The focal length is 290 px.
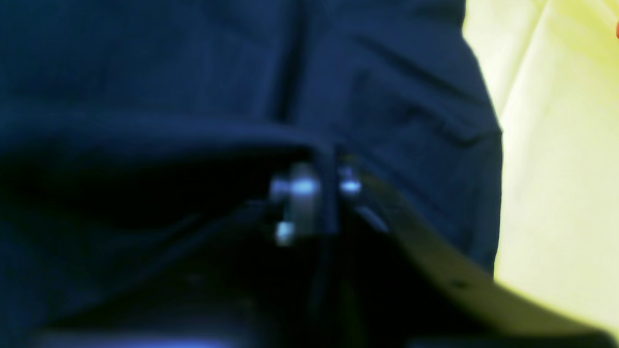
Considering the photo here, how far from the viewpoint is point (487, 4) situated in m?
0.247

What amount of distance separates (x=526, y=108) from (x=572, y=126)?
2.02 inches

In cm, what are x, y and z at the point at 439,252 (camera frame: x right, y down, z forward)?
(2.9, 1.7, 6.4)

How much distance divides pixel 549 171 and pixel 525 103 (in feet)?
0.192

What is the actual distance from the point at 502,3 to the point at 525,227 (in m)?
0.196

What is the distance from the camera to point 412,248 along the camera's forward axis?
0.210ft

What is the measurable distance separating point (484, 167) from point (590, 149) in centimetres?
13.9

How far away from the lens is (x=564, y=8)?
0.271m

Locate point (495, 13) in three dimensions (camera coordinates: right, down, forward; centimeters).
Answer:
(16.2, -14.0, 24.7)

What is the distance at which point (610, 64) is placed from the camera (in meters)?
0.273

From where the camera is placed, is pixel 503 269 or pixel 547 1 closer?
pixel 503 269

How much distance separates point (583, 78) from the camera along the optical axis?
259 mm

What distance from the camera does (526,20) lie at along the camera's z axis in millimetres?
254

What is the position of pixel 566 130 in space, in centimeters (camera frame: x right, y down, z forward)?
(22.1, -3.7, 24.1)

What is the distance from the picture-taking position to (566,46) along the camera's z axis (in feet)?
0.856

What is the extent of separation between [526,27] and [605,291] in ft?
0.738

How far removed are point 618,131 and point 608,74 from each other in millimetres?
60

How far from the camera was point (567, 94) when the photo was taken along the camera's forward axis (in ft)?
0.819

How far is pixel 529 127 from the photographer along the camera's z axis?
23.1 cm
